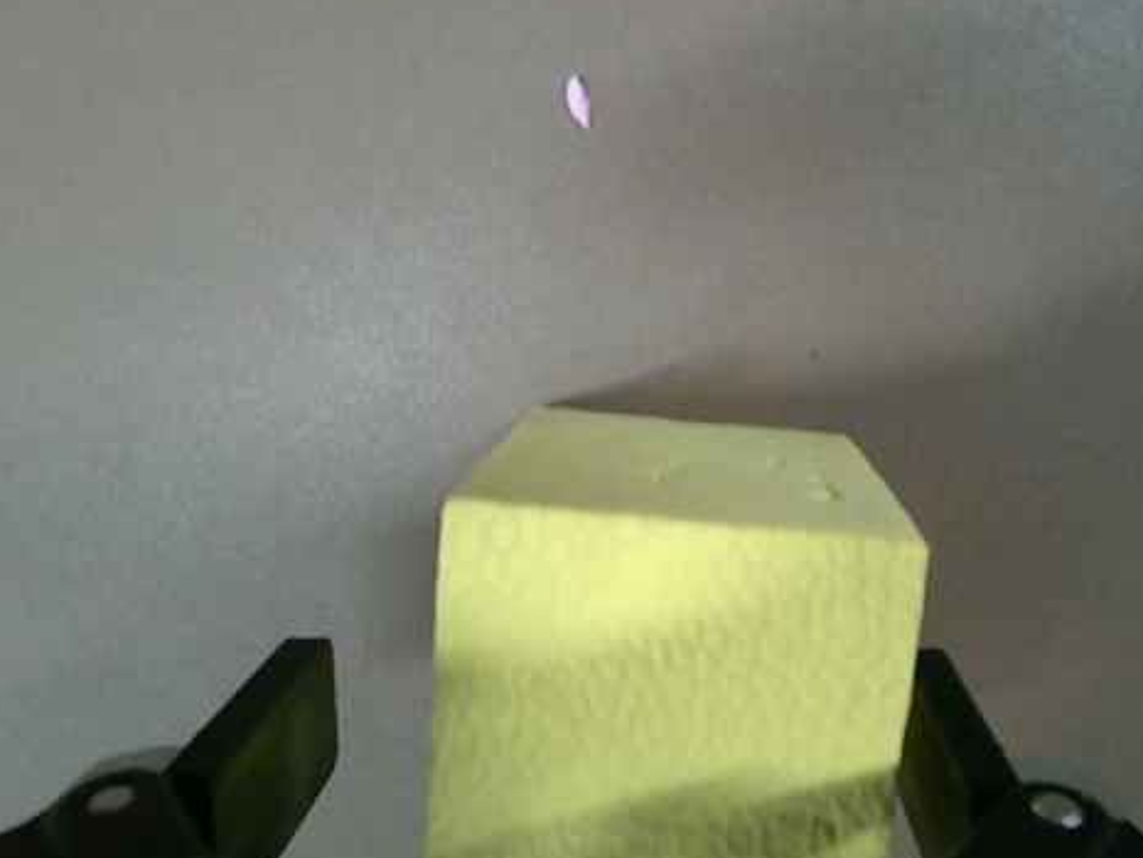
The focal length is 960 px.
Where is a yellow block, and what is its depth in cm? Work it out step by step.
Location: (677, 630)
Edge pixels: (437, 658), (911, 679)
Size in pixels = √((911 − 437)² + (679 − 658)²) = 474 px
Real size ≈ 5.9 cm
Depth = focal length × real size / size in pixels = 960 × 5.9 / 474 = 11.9 cm
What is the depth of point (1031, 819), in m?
0.103
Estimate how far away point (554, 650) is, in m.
0.119
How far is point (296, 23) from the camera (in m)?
0.174
